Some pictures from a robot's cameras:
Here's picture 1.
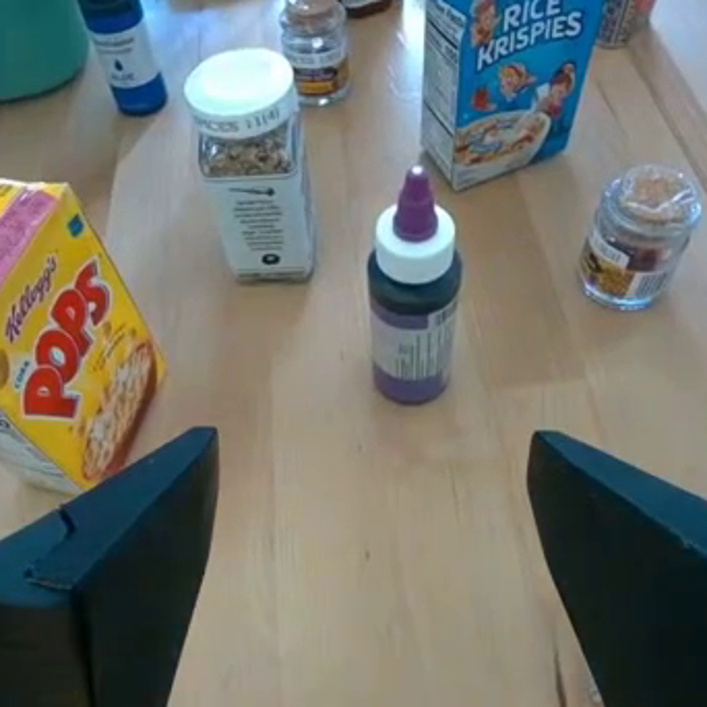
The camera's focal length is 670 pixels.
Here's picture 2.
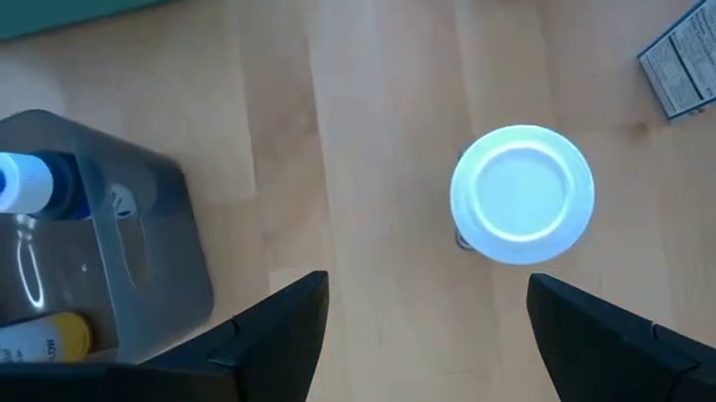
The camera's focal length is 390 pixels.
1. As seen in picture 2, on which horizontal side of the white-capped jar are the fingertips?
left
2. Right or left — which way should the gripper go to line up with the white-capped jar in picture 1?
left
